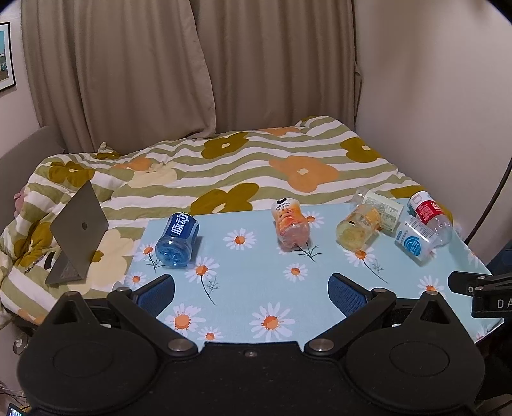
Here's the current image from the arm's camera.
Does the pale green-label cup at [381, 206] appear to the left or to the right of the blue cup at [177, 239] in the frame?
Answer:
right
Should the red-label cup at [429, 214] be slid right or left to be centred horizontally, assuming the camera doesn't move?
Answer:
left
right or left: where does the grey laptop at [78, 230] have to go to get to the blue cup at [177, 239]?
Answer:
right
